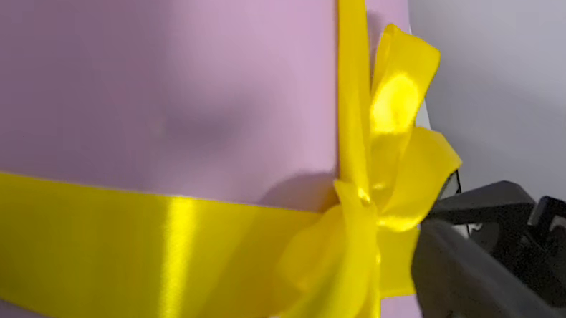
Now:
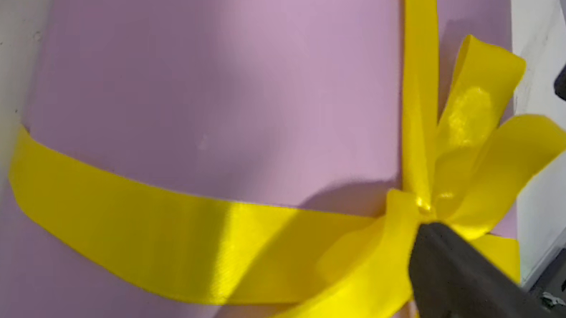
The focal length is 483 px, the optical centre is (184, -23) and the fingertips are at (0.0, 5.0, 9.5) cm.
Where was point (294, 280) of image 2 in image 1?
[251, 286]
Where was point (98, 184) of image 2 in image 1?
[0, 189]
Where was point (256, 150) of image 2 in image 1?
[213, 137]
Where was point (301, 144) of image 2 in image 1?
[258, 130]
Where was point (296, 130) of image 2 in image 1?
[252, 115]
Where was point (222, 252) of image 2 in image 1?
[187, 264]
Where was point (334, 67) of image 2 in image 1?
[284, 40]
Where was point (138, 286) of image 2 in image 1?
out of view
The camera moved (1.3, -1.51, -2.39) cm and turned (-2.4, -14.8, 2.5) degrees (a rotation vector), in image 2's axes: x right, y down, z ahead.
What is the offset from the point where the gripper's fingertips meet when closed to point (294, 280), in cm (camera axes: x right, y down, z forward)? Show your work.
In image 1: (251, 286)
Lens distortion: small
Without the rotation = (251, 286) rotated by (2.4, 14.8, -2.5) degrees = (396, 274)
Disparity in x = 396 − 294 = 102 px
Pixels from centre = 396 − 184 = 212 px
Depth = (focal length × move right − pixels from centre × move ahead) / disparity = (483 × 1.3 − 212 × (-2.39)) / 102 = (627.9 − (-506.68)) / 102 = 1134.58 / 102 = 11.1 cm
Right of the camera ≈ 2.6 cm
Down from the camera ≈ 6.5 cm
Offset = (right, down, depth) − fingertips = (2.6, 6.5, 11.1) − (0.0, 5.0, 9.5) = (2.6, 1.5, 1.6) cm
Would the fingertips close on that exact spot? no
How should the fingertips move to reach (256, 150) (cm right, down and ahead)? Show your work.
In image 1: (213, 137)
Lens distortion: small
Without the rotation = (213, 137) rotated by (2.4, 14.8, -2.5) degrees = (349, 118)
Disparity in x = 349 − 256 = 93 px
Pixels from centre = 349 − 184 = 165 px
Depth = (focal length × move right − pixels from centre × move ahead) / disparity = (483 × 1.3 − 165 × (-2.39)) / 93 = (627.9 − (-394.35)) / 93 = 1022.25 / 93 = 11.0 cm
Right of the camera ≈ 1.6 cm
Down from the camera ≈ 3.7 cm
Offset = (right, down, depth) − fingertips = (1.6, 3.7, 11.0) − (0.0, 5.0, 9.5) = (1.6, -1.3, 1.5) cm
Would the fingertips close on that exact spot? no
